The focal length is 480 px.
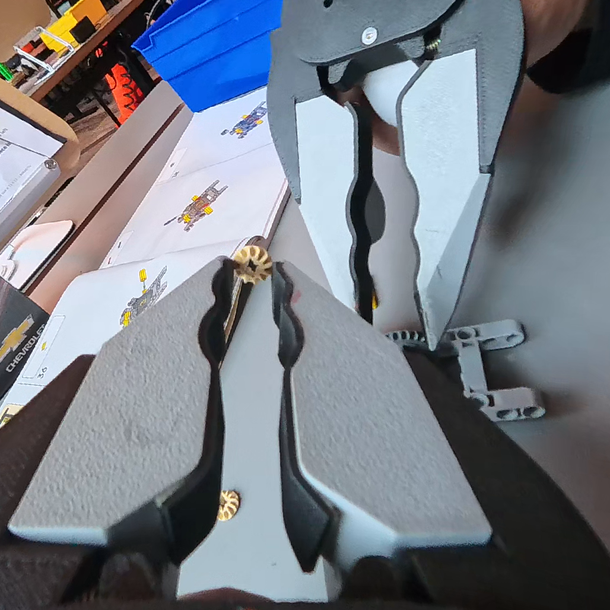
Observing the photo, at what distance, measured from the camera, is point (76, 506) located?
0.064m

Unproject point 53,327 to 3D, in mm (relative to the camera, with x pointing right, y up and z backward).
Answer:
(-209, -19, -368)

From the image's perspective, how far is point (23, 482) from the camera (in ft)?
0.215

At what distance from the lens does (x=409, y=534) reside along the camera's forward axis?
0.215ft

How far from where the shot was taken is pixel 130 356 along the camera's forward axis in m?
0.091

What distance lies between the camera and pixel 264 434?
223 mm

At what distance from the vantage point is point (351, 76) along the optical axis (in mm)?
191

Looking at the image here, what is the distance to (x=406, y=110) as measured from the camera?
176mm

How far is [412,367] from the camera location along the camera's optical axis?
0.095m

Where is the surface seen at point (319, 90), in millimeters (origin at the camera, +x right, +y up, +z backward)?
(3, 85, -192)

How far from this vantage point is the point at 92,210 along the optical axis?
0.556 metres

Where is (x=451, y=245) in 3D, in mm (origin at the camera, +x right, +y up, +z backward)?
(49, 20, -174)
